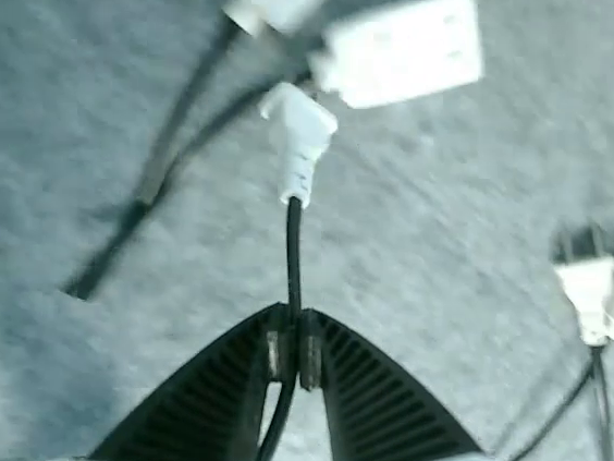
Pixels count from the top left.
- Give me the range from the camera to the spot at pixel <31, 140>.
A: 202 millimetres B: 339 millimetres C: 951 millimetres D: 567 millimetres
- A
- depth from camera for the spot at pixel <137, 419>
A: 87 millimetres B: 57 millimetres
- A
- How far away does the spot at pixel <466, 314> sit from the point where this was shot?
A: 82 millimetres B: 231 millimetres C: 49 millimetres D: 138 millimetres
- B
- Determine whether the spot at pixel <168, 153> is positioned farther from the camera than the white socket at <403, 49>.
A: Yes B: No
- A
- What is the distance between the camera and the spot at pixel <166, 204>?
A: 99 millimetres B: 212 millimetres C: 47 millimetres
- B
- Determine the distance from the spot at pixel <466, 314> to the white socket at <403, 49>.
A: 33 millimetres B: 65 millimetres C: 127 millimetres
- C
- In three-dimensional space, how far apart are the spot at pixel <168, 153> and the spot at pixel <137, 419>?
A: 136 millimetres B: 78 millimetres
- A
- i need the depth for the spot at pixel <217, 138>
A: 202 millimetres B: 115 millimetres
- A
